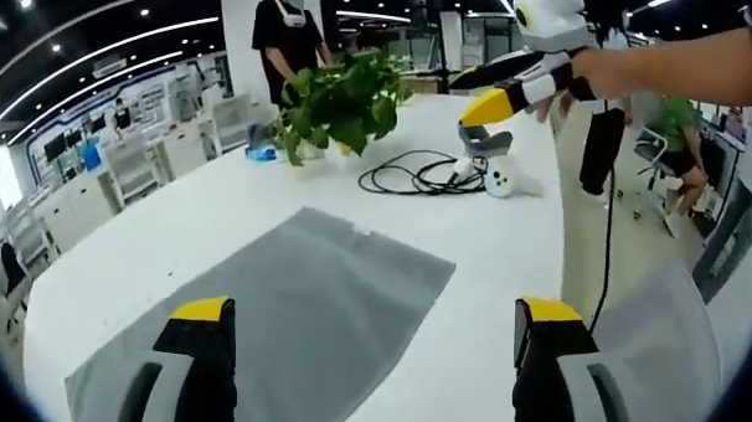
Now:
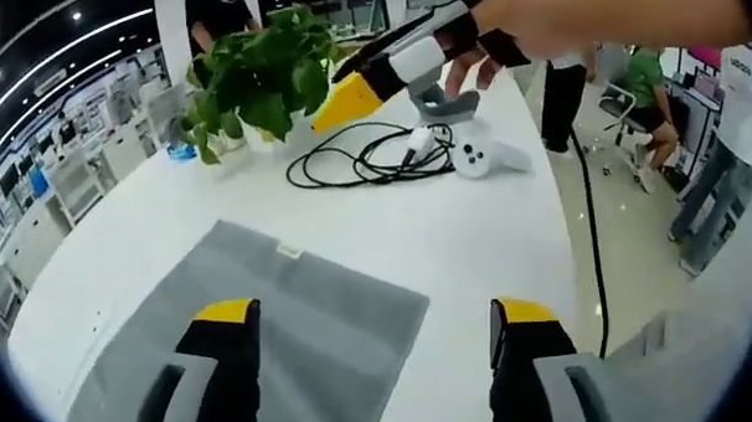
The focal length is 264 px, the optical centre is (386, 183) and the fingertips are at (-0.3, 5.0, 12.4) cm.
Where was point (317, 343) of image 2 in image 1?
[377, 285]
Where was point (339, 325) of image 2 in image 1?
[394, 275]
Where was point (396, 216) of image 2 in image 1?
[441, 217]
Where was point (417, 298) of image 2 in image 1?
[448, 264]
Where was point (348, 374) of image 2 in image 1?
[395, 304]
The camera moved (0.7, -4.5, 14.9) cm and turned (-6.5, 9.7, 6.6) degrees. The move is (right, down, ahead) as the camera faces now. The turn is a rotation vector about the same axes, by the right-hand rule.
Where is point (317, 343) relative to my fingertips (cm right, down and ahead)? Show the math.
Same point in image 1: (377, 285)
Lens distortion: too large to triangulate
Depth ≈ 21.1 cm
Right of the camera ≈ -6.6 cm
Down from the camera ≈ 15.2 cm
Offset = (right, down, depth) - fingertips = (-6.6, 15.2, 21.1) - (-0.3, 5.0, 12.4) = (-6.3, 10.2, 8.7) cm
Between the fingers? no
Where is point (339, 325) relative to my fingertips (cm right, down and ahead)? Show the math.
Same point in image 1: (394, 275)
Lens distortion: too large to triangulate
Depth ≈ 22.7 cm
Right of the camera ≈ -4.5 cm
Down from the camera ≈ 13.8 cm
Offset = (right, down, depth) - fingertips = (-4.5, 13.8, 22.7) - (-0.3, 5.0, 12.4) = (-4.2, 8.8, 10.3) cm
Between the fingers? no
